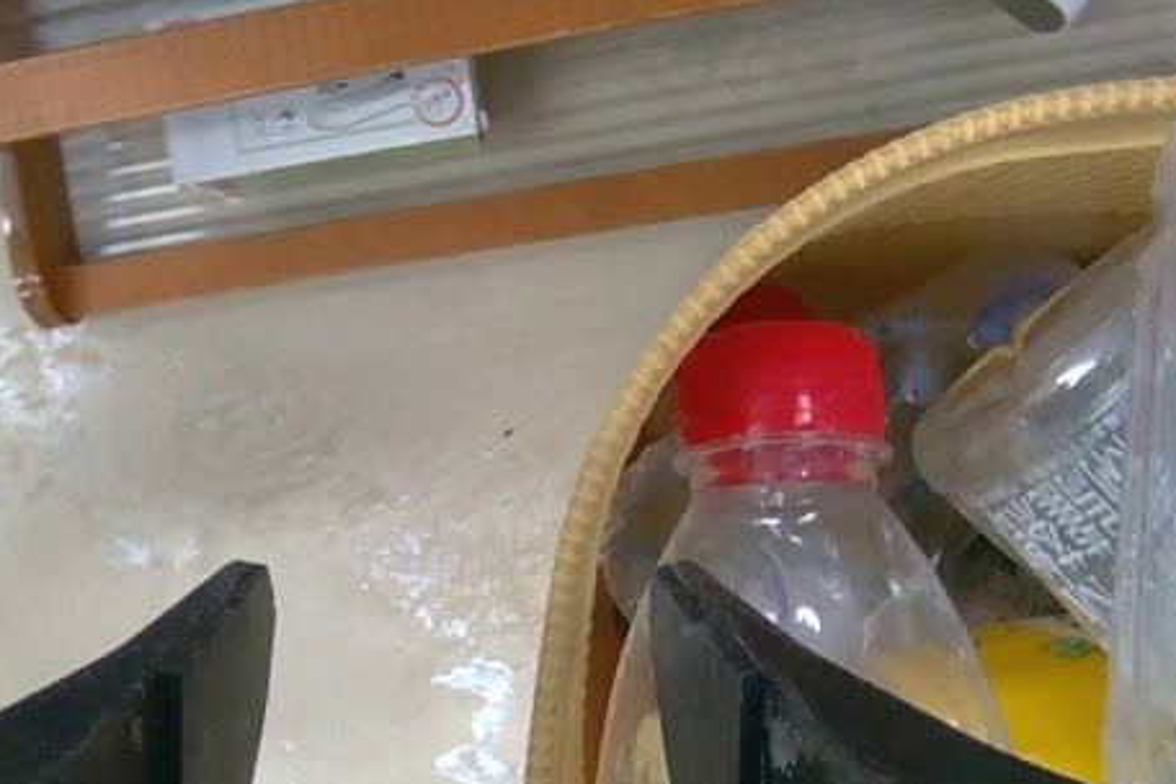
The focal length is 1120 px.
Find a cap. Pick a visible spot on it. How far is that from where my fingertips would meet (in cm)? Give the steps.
Where the fingertips would meet: pixel (461, 585), depth: about 15.0 cm
Cap: pixel (774, 375), depth: about 16.7 cm
Ahead = object depth - fingertip depth = 16.7 - 15.0 = 1.7 cm
Right of the fingertips: about 4.7 cm
Down from the fingertips: about -3.0 cm
Total distance = sqrt(ahead^2 + right^2 + down^2) = sqrt(1.7^2 + 4.7^2 + (-3.0)^2) = 5.8 cm
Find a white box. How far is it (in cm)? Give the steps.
Position in the image: (385, 117)
Edge pixels: (171, 158), (475, 100)
Apparent size = sqrt((475 - 171)^2 + (158 - 100)^2) = 309 px
Real size: about 10.9 cm
Distance from the camera = focal length * real size / apparent size = 1120 * 10.9 / 309 = 39.5 cm
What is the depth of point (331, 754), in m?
0.478
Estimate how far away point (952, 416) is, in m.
0.185
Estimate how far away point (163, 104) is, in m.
0.289
